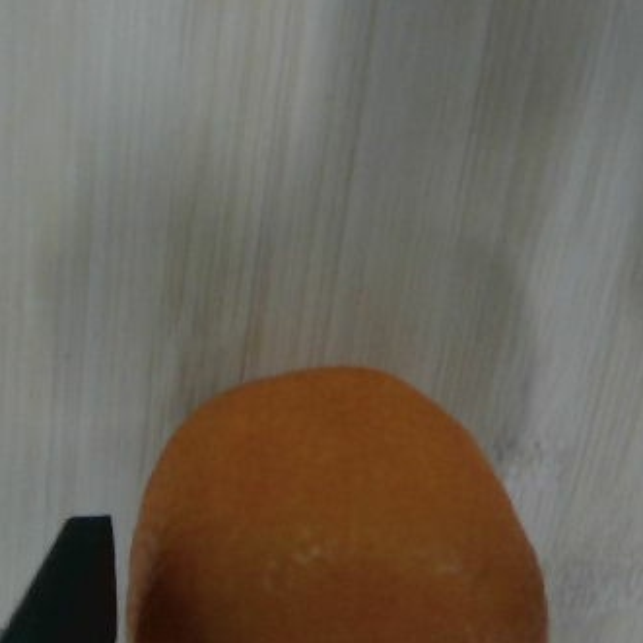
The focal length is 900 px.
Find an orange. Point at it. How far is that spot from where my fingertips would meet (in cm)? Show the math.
Where the fingertips would meet: pixel (382, 538), depth ≈ 16.0 cm
Orange: pixel (331, 533), depth ≈ 13.5 cm
Ahead = object depth − fingertip depth = 13.5 − 16.0 = -2.5 cm
Right of the fingertips ≈ -1.0 cm
Down from the fingertips ≈ -1.0 cm
Total distance = √(ahead² + right² + down²) = √((-2.5)² + (-1.0)² + (-1.0)²) = 2.9 cm
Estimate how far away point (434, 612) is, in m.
0.13
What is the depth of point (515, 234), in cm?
18.4
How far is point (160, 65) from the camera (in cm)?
16.7
